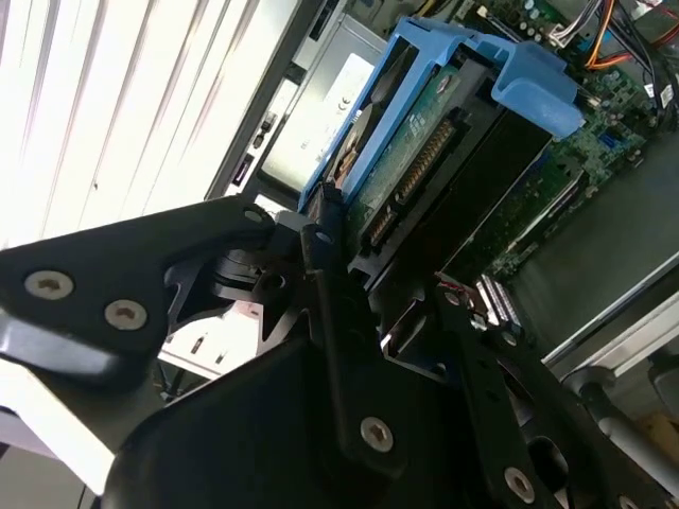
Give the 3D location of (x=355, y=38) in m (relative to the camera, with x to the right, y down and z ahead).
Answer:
(0.011, -0.133, 0.259)

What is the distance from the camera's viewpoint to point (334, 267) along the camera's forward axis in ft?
0.356

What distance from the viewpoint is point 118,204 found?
19.86 inches

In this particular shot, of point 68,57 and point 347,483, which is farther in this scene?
point 68,57

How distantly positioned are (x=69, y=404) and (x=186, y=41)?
0.429m

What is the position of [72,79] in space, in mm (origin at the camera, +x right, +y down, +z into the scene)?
(-272, -179, 428)

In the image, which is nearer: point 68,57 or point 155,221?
point 155,221

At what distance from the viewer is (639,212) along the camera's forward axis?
15.30 inches

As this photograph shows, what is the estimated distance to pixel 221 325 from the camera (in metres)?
0.606

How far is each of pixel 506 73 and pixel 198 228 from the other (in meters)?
0.081

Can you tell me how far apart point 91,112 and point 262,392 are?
48.4 cm

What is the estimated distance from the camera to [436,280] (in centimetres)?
13.2

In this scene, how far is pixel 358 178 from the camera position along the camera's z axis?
0.154 m

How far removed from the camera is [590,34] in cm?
35.0

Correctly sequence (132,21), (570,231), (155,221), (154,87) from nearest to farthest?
(155,221) → (132,21) → (154,87) → (570,231)

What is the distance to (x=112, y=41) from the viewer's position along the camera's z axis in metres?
0.408

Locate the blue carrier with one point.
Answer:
(533, 89)

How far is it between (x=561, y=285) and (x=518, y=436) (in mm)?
403
